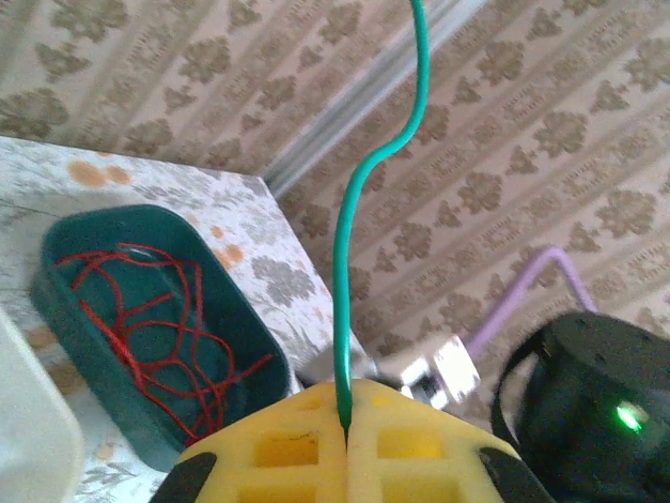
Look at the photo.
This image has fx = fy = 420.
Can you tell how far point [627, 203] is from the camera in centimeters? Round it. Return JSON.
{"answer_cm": 55}
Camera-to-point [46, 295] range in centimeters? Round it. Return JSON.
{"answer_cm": 33}
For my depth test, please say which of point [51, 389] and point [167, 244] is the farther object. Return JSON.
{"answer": "point [167, 244]"}
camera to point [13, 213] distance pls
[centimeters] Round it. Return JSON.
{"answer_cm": 38}
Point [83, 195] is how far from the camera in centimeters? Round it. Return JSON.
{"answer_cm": 46}
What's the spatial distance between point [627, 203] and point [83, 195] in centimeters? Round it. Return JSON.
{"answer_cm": 68}
